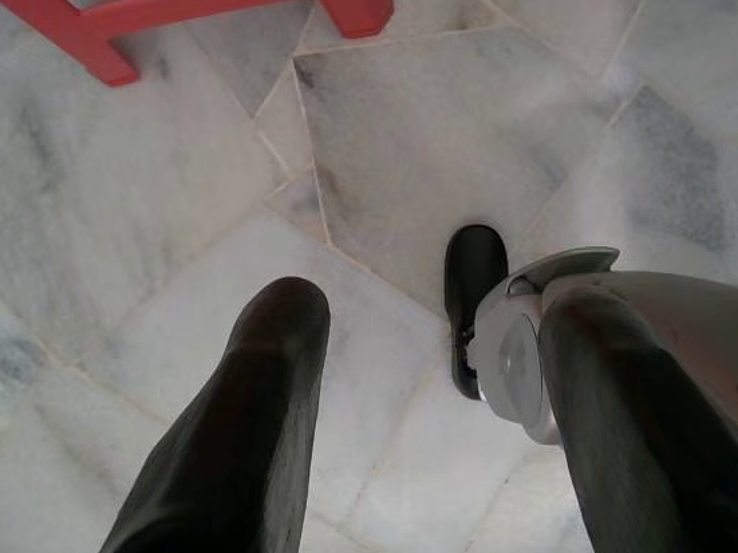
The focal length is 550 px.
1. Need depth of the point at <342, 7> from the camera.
53.5 centimetres
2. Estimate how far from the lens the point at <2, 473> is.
70.7 centimetres
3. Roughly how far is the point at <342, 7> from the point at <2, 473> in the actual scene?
70.0 centimetres
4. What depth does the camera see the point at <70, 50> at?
54.1 centimetres
